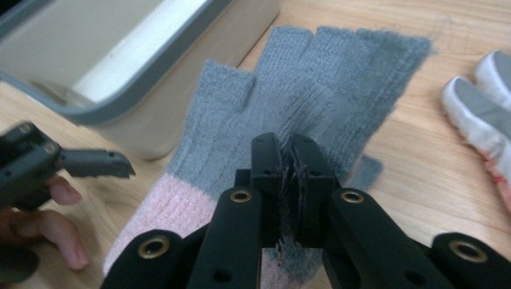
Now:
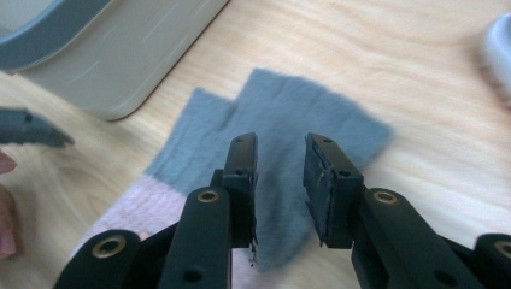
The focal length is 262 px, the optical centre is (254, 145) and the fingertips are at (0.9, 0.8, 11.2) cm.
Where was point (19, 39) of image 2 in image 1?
[112, 103]
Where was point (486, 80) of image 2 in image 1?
[448, 123]
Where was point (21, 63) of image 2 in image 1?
[104, 119]
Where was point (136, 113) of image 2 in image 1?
[172, 153]
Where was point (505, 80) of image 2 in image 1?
[461, 125]
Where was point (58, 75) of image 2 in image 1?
[123, 127]
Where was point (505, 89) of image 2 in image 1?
[461, 131]
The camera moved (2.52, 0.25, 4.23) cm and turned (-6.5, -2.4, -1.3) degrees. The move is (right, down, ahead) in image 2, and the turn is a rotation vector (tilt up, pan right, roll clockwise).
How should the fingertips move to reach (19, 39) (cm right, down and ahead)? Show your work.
In image 1: (112, 103)
Lens distortion: small
Corrected for the turn = (112, 103) rotated by (6.5, 2.4, 1.3) degrees = (124, 70)
Disparity in x = 124 - 19 = 105 px
Pixels from centre = 124 - 254 = -130 px
Depth = (focal length · move right - pixels from centre · move ahead) / disparity = (262 · 2.52 - (-130) · 4.23) / 105 = (660.24 - (-549.9)) / 105 = 1210.14 / 105 = 11.5 cm
Right of the camera = (x - centre x) · depth / focal length = (19 - 254) · 11.5 / 262 = -10.3 cm
Down from the camera = (y - centre y) · depth / focal length = (39 - 145) · 11.5 / 262 = -4.7 cm
From the fingertips = (right, down, depth) - fingertips = (-10.3, -4.7, 11.5) - (0.9, 0.8, 11.2) = (-11.2, -5.5, 0.3) cm
Would the fingertips close on that exact spot? no
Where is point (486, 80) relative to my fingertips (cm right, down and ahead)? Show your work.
In image 1: (448, 123)
Lens distortion: small
Corrected for the turn = (448, 123) rotated by (6.5, 2.4, 1.3) degrees = (470, 96)
Disparity in x = 470 - 486 = -16 px
Pixels from centre = 470 - 254 = 216 px
Depth = (focal length · move right - pixels from centre · move ahead) / disparity = (262 · 2.52 - 216 · 4.23) / (-16) = (660.24 - 913.68) / (-16) = -253.44 / (-16) = 15.8 cm
Right of the camera = (x - centre x) · depth / focal length = (486 - 254) · 15.8 / 262 = 14.0 cm
Down from the camera = (y - centre y) · depth / focal length = (80 - 145) · 15.8 / 262 = -3.9 cm
From the fingertips = (right, down, depth) - fingertips = (14.0, -3.9, 15.8) - (0.9, 0.8, 11.2) = (13.1, -4.7, 4.6) cm
Would the fingertips close on that exact spot? no
